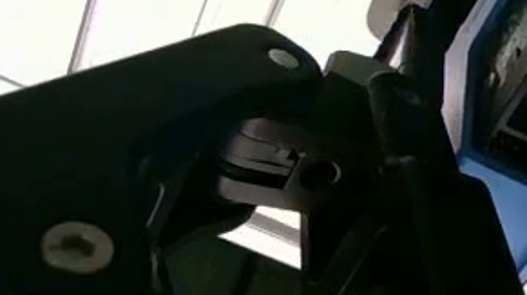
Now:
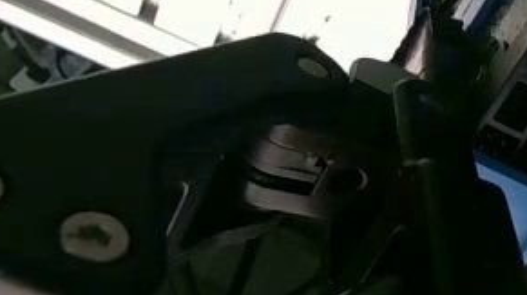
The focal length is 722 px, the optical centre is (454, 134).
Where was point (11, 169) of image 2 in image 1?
on the gripper
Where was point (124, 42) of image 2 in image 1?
hidden
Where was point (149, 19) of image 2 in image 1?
hidden
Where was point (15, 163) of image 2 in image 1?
on the gripper
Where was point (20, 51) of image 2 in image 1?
out of view
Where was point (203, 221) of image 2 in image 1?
on the gripper
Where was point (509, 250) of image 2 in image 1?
on the gripper
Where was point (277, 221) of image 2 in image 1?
on the gripper
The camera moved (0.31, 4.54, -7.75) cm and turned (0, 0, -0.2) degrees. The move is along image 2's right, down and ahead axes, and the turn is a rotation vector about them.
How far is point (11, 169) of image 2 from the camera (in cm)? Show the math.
Same point in image 1: it moves with the camera, so can't triangulate
Depth by eye ≈ 7.0 cm
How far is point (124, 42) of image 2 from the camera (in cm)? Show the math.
Same point in image 1: hidden, so can't triangulate
Depth by eye ≈ 38.2 cm
